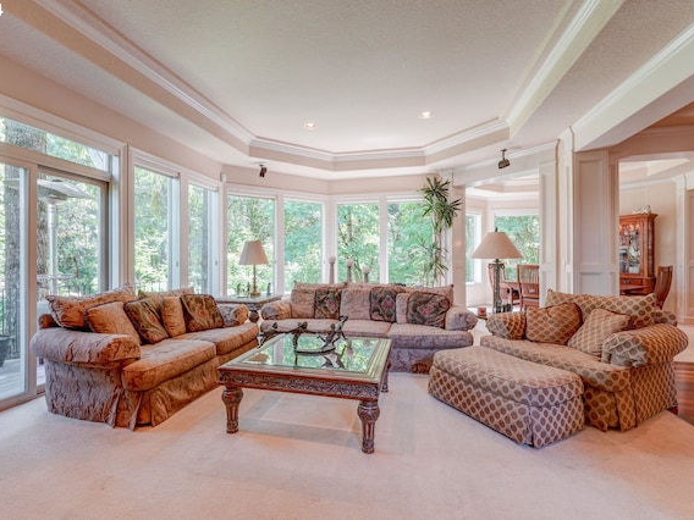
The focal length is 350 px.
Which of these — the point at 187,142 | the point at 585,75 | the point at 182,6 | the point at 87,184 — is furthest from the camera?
the point at 187,142

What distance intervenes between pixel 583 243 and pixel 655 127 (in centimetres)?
149

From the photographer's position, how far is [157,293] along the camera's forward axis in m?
3.45

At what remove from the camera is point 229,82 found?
135 inches

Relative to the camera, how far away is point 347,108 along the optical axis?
4041mm

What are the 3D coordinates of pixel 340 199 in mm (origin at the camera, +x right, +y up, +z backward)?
(-135, 1129, -6471)

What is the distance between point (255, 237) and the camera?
5.91 m

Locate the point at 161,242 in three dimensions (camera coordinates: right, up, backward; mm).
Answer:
(-2366, 225, -4358)

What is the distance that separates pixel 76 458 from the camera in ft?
6.67

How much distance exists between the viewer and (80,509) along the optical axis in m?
1.62

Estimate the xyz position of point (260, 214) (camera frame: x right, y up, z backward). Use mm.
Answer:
(-1493, 789, -5936)

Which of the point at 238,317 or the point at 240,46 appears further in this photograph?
the point at 238,317

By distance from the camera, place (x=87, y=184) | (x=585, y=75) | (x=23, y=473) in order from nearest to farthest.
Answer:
(x=23, y=473) → (x=585, y=75) → (x=87, y=184)

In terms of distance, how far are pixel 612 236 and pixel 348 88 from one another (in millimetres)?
3399

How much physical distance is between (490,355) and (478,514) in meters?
1.37

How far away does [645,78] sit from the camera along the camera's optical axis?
2783 mm

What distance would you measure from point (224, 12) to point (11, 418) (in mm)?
3360

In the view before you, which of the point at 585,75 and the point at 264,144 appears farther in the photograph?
the point at 264,144

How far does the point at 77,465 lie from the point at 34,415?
1.01 meters

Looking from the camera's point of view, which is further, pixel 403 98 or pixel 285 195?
pixel 285 195

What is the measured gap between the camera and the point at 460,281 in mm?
5966

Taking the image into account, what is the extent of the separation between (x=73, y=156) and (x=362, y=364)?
3295 mm

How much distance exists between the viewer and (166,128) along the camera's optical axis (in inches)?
156
